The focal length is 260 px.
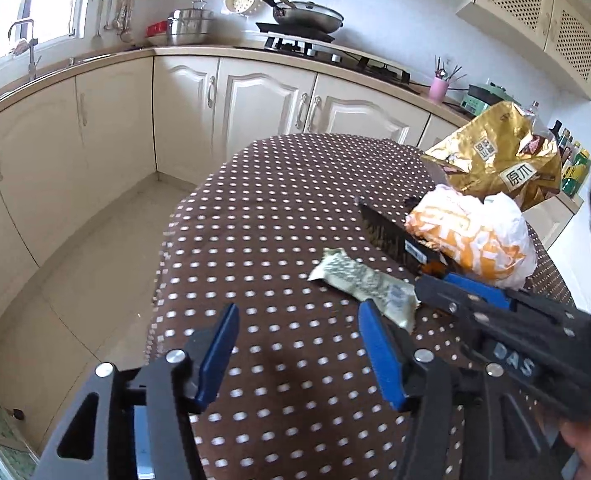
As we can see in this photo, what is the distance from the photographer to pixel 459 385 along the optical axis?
0.059 meters

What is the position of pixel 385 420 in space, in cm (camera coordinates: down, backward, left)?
(9.8, -10.7, -4.9)

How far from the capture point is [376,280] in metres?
0.167

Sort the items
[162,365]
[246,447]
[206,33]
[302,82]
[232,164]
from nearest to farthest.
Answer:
[162,365]
[246,447]
[232,164]
[302,82]
[206,33]

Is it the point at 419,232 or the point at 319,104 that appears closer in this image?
the point at 419,232

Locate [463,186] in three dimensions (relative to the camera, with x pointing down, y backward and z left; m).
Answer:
(-0.047, -0.189, -0.149)

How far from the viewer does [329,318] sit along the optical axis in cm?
15.2

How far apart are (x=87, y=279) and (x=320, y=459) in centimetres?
114.8

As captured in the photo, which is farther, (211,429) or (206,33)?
(206,33)

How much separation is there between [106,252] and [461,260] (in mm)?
1249

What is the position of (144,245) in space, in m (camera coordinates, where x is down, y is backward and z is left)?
(0.024, -1.017, 0.682)

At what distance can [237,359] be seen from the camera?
0.403 ft

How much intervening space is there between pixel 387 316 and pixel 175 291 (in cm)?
13.5

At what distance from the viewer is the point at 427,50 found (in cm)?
90.4

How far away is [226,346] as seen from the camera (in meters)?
0.092

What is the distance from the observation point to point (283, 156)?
294 mm

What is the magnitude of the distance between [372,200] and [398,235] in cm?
7.9

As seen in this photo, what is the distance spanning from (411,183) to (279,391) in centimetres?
30.4

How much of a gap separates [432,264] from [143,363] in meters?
0.878

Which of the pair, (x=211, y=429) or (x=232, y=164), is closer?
(x=211, y=429)

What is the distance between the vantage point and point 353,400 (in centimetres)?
11.5

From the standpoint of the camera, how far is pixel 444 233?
17.7 centimetres

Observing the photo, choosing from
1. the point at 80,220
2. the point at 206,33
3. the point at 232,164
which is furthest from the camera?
the point at 206,33
